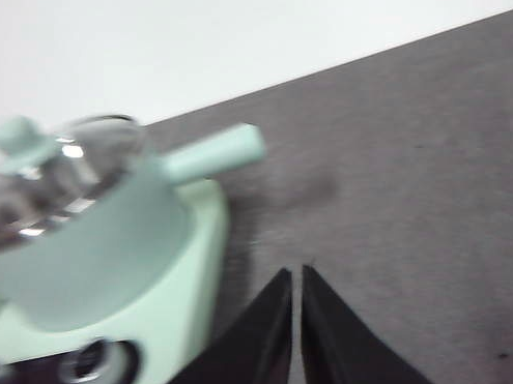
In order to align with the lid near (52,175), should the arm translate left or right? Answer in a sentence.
Compared with the jaws, the lid near (52,175) is off to the left.
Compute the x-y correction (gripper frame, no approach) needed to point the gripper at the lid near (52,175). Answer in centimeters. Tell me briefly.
It's 17.4 centimeters to the left and 5.2 centimeters down.
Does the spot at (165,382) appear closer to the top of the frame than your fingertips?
No.
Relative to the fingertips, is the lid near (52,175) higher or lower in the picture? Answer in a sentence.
In the picture, the lid near (52,175) appears higher than the fingertips.
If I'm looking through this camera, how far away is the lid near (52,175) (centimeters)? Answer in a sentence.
Relative to the camera, the lid near (52,175) sits at a depth of 33.6 centimeters.
